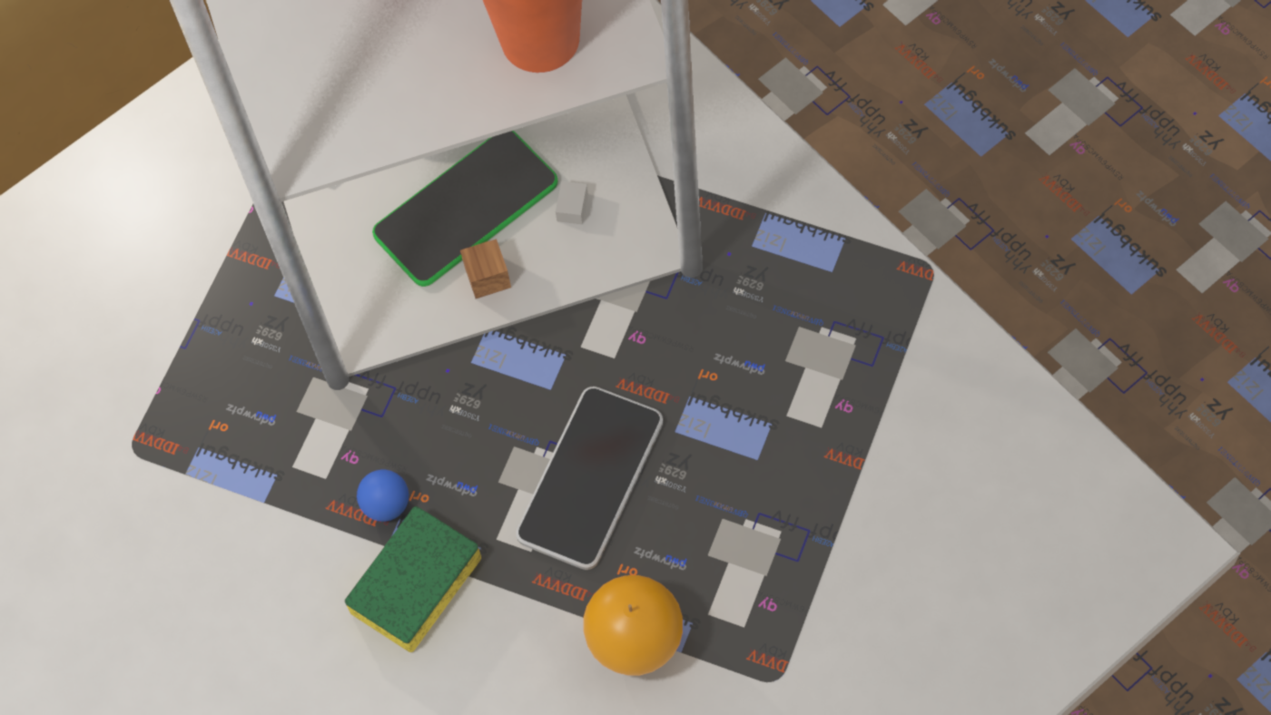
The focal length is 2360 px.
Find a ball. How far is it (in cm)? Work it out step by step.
Location: (382, 495)
Edges: (357, 495), (408, 495)
Span in the image = 408 - 357 = 51 px
True span ≈ 3.9 cm
Depth = focal length × true span / span in the image = 2360 × 3.9 / 51 = 180.5 cm
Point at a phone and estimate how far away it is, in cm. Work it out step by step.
Location: (464, 207)
Edges: (394, 261), (535, 152)
Span in the image = √((535 - 394)² + (261 - 152)²) = 178 px
True span ≈ 14.9 cm
Depth = focal length × true span / span in the image = 2360 × 14.9 / 178 = 197.6 cm
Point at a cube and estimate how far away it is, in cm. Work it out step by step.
Location: (486, 269)
Edges: (478, 245), (494, 292)
Span in the image = √((494 - 478)² + (292 - 245)²) = 50 px
True span ≈ 4.0 cm
Depth = focal length × true span / span in the image = 2360 × 4.0 / 50 = 188.8 cm
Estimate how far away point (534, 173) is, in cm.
194.8
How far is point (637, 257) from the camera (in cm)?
192.0
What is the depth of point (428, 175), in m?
1.96
